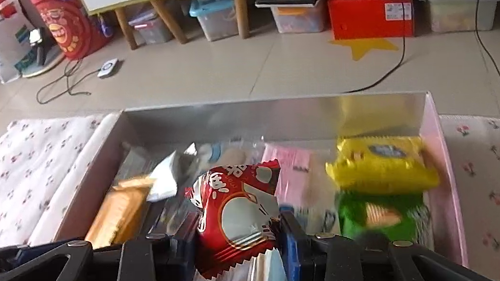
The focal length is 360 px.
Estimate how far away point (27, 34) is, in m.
1.474
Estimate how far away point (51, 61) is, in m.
1.442
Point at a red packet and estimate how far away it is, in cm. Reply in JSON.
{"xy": [236, 200], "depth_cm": 12.3}
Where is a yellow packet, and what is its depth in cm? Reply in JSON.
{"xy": [379, 166], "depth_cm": 18.6}
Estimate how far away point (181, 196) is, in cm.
23.3
